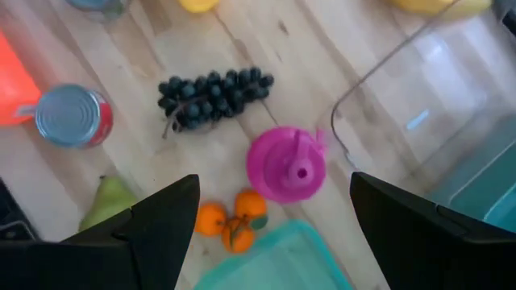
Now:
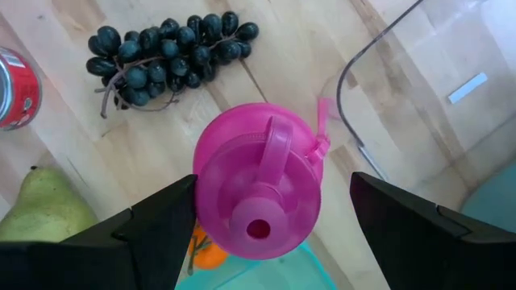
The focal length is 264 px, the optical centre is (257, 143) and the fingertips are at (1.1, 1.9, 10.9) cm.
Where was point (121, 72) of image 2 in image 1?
[180, 106]
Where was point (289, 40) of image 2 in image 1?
[294, 86]
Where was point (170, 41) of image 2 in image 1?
[216, 86]
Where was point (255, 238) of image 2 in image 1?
[301, 178]
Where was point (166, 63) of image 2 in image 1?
[213, 100]
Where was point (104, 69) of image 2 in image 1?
[170, 104]
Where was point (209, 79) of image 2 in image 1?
[239, 112]
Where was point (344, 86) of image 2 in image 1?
[335, 117]
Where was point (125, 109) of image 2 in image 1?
[179, 132]
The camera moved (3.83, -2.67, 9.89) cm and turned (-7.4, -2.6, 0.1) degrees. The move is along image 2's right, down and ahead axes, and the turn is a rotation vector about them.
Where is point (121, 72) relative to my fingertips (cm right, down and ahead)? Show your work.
In image 1: (180, 106)
Lens distortion: small
Without the rotation = (180, 106) rotated by (7.4, 2.6, -0.1) degrees = (191, 71)
Disparity in x = 191 - 121 = 70 px
Pixels from centre = 191 - 257 = -66 px
Depth = (focal length * move right - pixels from centre * move ahead) / disparity = (264 * 3.83 - (-66) * 9.89) / 70 = (1011.12 - (-652.74)) / 70 = 1663.86 / 70 = 23.8 cm
Right of the camera ≈ -12.4 cm
Down from the camera ≈ -6.5 cm
Offset = (right, down, depth) - fingertips = (-12.4, -6.5, 23.8) - (1.1, 1.9, 10.9) = (-13.5, -8.4, 12.9) cm
Between the fingers? no
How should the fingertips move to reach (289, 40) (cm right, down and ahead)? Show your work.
In image 1: (294, 86)
Lens distortion: small
Without the rotation = (294, 86) rotated by (7.4, 2.6, -0.1) degrees = (308, 48)
Disparity in x = 308 - 289 = 19 px
Pixels from centre = 308 - 257 = 51 px
Depth = (focal length * move right - pixels from centre * move ahead) / disparity = (264 * 3.83 - 51 * 9.89) / 19 = (1011.12 - 504.39) / 19 = 506.73 / 19 = 26.7 cm
Right of the camera = (x - centre x) * depth / focal length = (289 - 257) * 26.7 / 264 = 3.2 cm
Down from the camera = (y - centre y) * depth / focal length = (40 - 143) * 26.7 / 264 = -10.4 cm
Offset = (right, down, depth) - fingertips = (3.2, -10.4, 26.7) - (1.1, 1.9, 10.9) = (2.1, -12.3, 15.8) cm
Between the fingers? no
